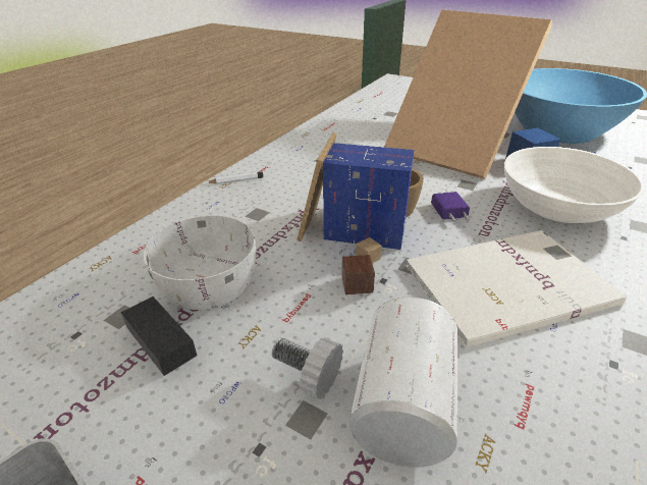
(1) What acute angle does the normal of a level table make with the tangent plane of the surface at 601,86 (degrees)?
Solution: 23
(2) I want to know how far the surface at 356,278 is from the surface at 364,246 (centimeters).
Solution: 6.2
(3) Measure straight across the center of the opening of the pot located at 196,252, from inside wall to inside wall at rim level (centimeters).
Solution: 11.3
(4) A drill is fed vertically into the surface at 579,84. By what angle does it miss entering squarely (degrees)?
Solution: 66
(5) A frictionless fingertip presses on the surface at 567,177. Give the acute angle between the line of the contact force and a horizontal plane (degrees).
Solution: 45
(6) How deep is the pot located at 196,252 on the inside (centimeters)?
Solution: 4.4
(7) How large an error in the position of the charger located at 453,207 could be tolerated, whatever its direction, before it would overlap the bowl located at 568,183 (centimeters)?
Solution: 6.0
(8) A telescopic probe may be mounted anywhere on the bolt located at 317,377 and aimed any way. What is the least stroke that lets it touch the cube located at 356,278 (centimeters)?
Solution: 9.1
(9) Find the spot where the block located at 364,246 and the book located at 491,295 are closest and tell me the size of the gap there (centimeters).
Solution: 3.1
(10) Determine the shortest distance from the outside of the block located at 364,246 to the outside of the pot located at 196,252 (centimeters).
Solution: 11.8
